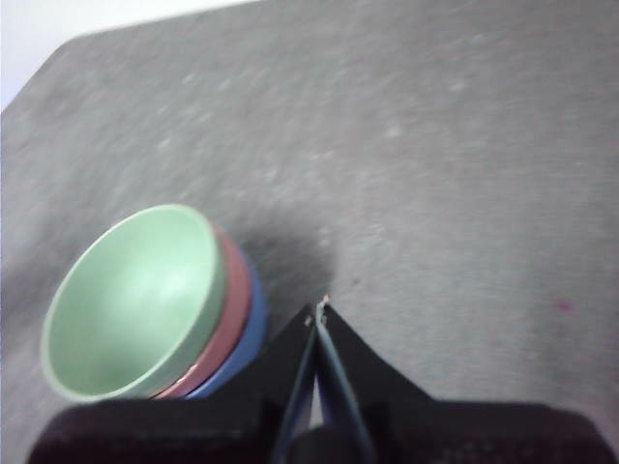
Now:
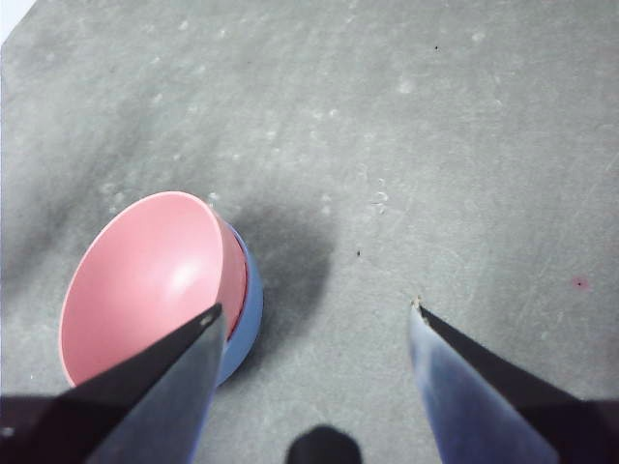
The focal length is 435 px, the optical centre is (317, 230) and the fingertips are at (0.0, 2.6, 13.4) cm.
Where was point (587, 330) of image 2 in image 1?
[572, 349]
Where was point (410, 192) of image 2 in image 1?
[403, 225]
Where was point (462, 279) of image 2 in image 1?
[454, 304]
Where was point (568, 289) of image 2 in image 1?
[553, 312]
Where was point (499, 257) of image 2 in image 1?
[486, 283]
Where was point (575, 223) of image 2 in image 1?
[557, 251]
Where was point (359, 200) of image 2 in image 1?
[355, 232]
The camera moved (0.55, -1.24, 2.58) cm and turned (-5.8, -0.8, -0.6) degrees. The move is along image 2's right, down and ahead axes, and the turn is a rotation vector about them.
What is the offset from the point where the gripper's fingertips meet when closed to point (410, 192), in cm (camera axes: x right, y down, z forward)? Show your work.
Same point in image 1: (403, 225)
Lens distortion: small, but the shift is too small to rely on once the turn is undone
Depth: about 37.5 cm
Right of the camera = (x - centre x) * depth / focal length = (410 - 317) * 37.5 / 435 = 8.0 cm
Down from the camera = (y - centre y) * depth / focal length = (192 - 230) * 37.5 / 435 = -3.3 cm
Offset = (right, down, depth) - fingertips = (8.0, -3.3, 37.5) - (0.0, 2.6, 13.4) = (8.0, -5.9, 24.1) cm
Between the fingers? no
